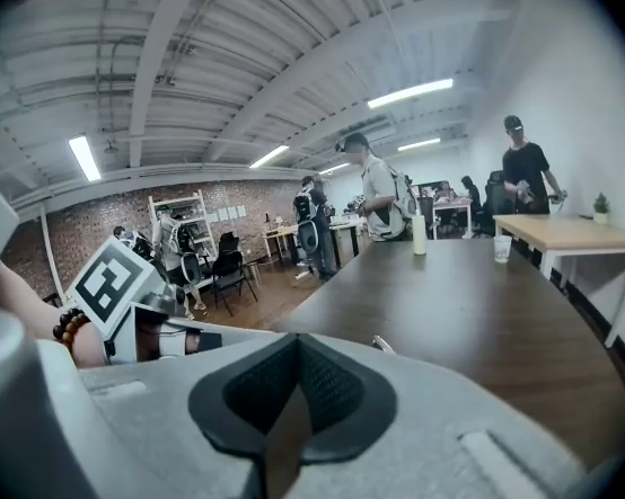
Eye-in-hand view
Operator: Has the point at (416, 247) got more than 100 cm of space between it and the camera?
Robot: no
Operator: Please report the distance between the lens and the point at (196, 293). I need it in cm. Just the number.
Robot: 233.5
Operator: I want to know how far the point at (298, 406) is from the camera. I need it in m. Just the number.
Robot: 0.241
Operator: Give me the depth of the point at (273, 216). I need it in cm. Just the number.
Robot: 555.0
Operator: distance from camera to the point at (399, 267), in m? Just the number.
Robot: 0.694
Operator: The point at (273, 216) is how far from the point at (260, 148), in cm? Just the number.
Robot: 221.8
